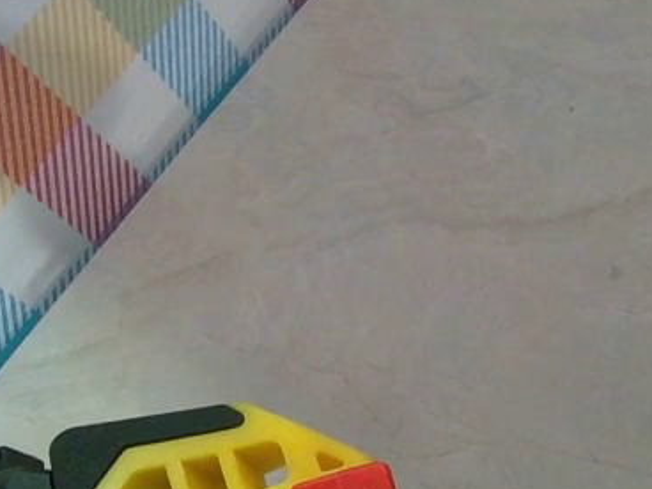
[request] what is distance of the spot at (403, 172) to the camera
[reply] about 506 millimeters
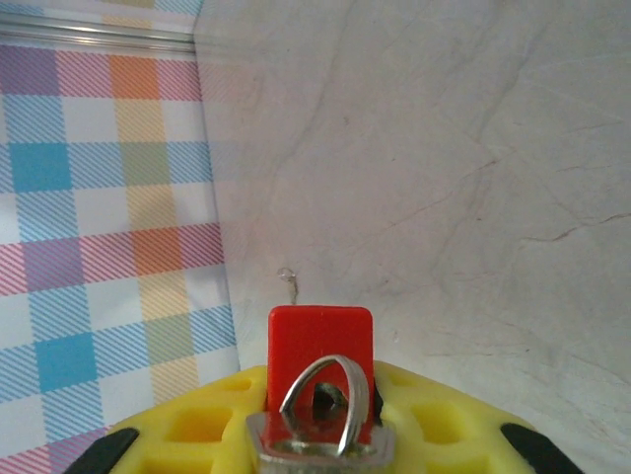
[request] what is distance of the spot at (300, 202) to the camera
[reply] about 437 millimeters
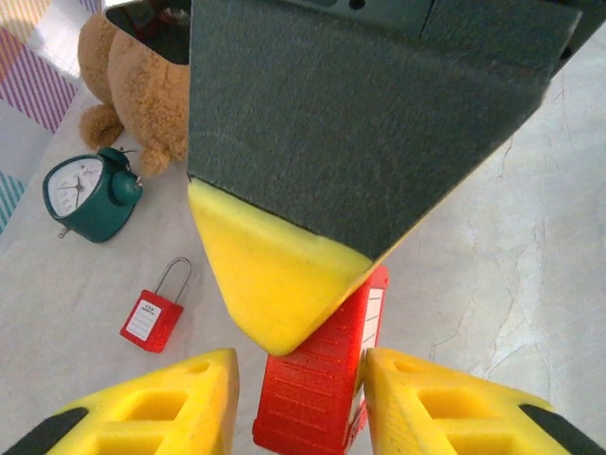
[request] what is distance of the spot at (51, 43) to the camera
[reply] about 549 millimeters
